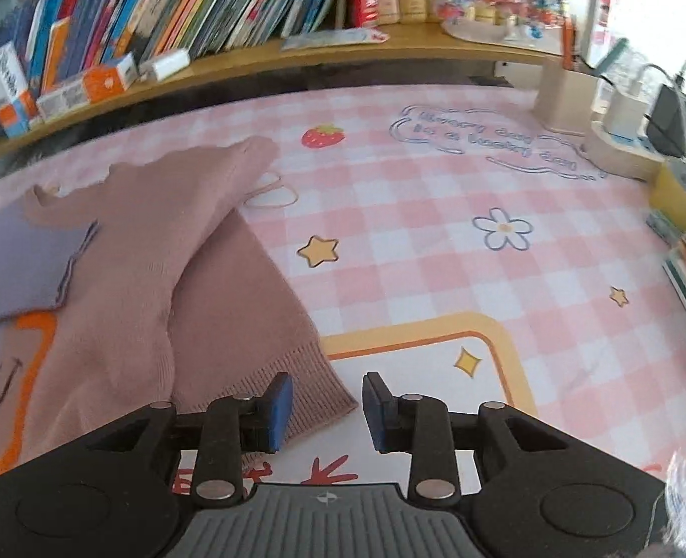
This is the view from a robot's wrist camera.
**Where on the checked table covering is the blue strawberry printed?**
The strawberry isn't blue but red, and it's printed near the top of the covering, below the shelf.

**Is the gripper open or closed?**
It's open.

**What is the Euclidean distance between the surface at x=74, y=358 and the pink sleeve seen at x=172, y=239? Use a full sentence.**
The estimated distance from the pink sleeve seen at x=172, y=239 to the surface at x=74, y=358 is 9.2 centimeters.

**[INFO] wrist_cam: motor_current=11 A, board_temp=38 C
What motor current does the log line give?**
11 A

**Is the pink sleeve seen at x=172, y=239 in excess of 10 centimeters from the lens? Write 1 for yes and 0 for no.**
1

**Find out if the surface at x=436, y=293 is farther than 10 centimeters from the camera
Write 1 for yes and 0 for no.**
1

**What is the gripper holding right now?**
The gripper isn't holding anything.

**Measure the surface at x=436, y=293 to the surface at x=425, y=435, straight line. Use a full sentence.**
A string stretched from the surface at x=436, y=293 to the surface at x=425, y=435 would measure 14.4 centimeters.

